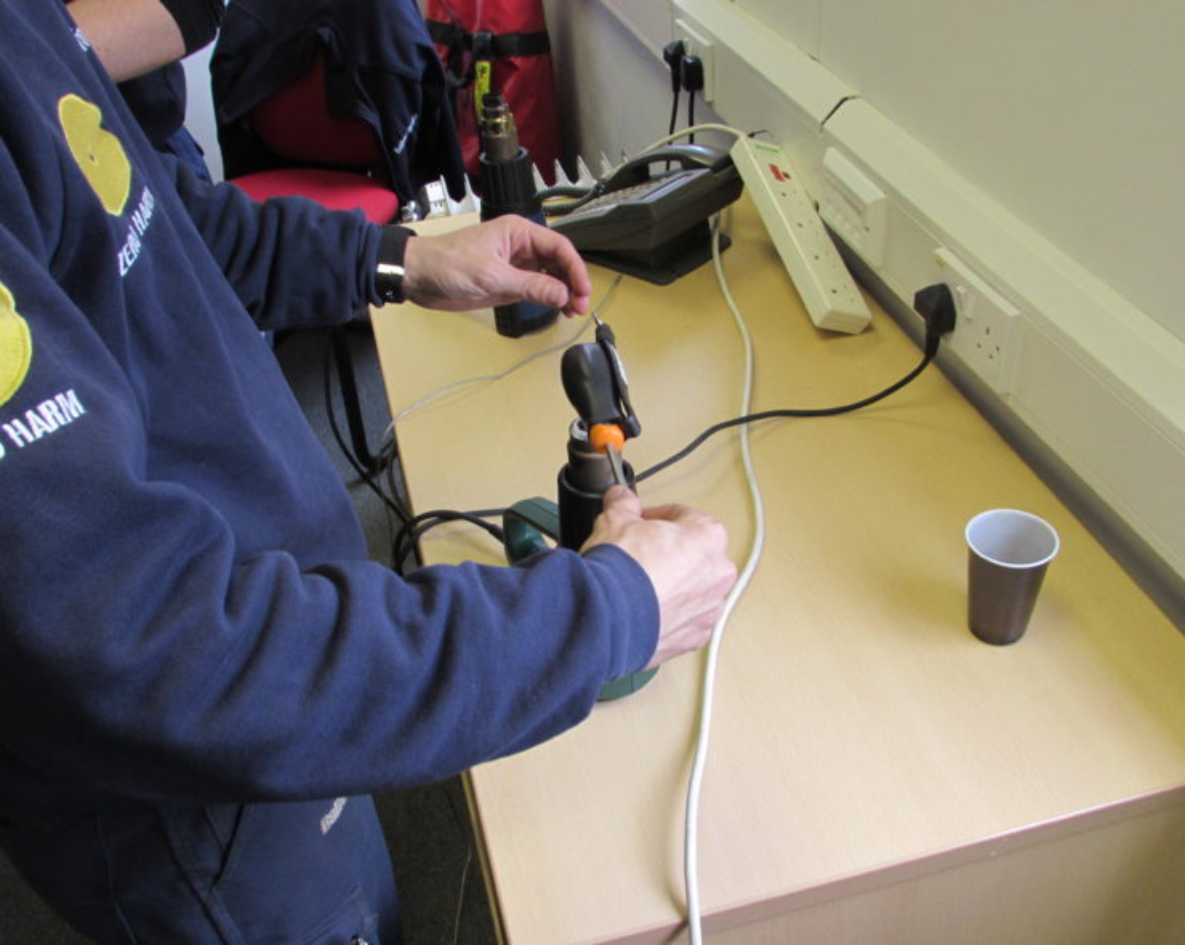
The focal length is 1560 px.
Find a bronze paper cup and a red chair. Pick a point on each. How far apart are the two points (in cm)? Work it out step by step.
Bronze paper cup: at (1006, 572), depth: about 110.8 cm
Red chair: at (329, 183), depth: about 245.9 cm
Gap in the image plane: about 88.1 cm
Depth gap = 245.9 - 110.8 = 135.1 cm
Straight-line distance = sqrt(gap in the image plane^2 + depth gap^2) = sqrt(88.1^2 + 135.1^2) = 161.3 cm
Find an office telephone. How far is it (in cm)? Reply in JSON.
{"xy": [655, 212], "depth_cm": 153.2}
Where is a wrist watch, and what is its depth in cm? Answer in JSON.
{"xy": [391, 263], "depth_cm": 137.9}
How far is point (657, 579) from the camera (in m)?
1.046
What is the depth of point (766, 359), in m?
1.444
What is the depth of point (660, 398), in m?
1.407
